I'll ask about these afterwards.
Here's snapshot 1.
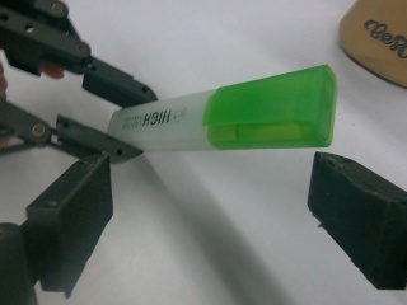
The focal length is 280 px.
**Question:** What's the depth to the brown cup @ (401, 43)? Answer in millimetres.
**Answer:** 167 millimetres

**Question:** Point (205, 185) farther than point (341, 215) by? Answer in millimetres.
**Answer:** 93 millimetres

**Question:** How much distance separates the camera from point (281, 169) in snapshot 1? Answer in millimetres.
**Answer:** 174 millimetres

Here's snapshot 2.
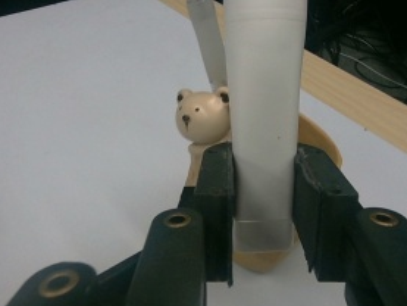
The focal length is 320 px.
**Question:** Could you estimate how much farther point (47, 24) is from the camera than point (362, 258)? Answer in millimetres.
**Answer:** 344 millimetres

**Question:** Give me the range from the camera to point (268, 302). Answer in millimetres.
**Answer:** 184 millimetres

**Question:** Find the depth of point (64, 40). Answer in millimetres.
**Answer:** 383 millimetres

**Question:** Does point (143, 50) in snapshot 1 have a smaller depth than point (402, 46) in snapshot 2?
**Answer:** Yep

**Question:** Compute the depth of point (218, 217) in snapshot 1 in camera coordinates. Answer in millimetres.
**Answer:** 165 millimetres

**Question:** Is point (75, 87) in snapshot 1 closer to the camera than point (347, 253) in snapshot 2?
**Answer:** Nope

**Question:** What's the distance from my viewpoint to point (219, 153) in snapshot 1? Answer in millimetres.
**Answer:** 184 millimetres

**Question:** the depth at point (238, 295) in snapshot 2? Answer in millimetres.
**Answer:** 188 millimetres

